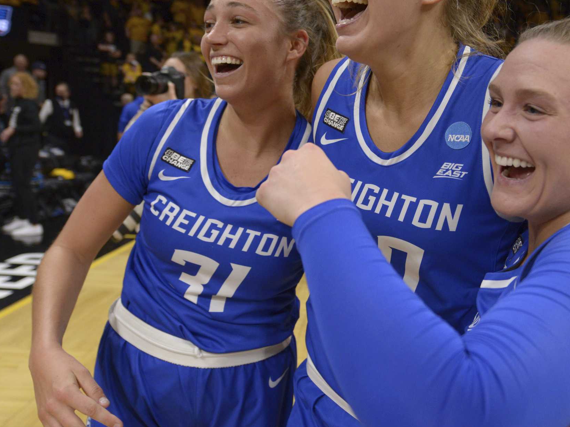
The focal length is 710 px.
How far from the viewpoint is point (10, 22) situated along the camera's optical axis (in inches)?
514

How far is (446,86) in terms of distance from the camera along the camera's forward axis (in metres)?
1.43

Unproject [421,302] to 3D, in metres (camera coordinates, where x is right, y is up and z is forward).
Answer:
(0.15, -0.10, 0.77)

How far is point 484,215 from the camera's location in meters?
1.29

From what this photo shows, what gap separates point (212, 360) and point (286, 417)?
11.0 inches

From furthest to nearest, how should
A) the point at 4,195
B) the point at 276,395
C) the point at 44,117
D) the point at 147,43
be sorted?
1. the point at 147,43
2. the point at 44,117
3. the point at 4,195
4. the point at 276,395

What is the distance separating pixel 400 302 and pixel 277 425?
1.13 m

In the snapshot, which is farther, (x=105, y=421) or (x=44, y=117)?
(x=44, y=117)

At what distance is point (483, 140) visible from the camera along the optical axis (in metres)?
1.06

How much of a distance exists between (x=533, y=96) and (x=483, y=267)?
1.56ft

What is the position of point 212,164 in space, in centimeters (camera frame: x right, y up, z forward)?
(-17, 12, 171)

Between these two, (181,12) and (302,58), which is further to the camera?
(181,12)

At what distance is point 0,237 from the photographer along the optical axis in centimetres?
801

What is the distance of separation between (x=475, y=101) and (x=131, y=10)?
15163mm

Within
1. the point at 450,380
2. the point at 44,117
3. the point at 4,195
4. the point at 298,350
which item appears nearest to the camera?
the point at 450,380

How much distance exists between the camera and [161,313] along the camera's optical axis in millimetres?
1753

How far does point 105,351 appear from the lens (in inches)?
72.5

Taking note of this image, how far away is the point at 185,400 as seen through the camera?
1.71m

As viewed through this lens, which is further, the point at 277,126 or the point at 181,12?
the point at 181,12

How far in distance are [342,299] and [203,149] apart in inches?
40.2

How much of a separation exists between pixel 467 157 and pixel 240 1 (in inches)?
28.8

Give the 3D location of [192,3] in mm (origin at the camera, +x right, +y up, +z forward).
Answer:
(-2194, 5024, 17172)

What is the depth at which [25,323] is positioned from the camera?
5.21 meters
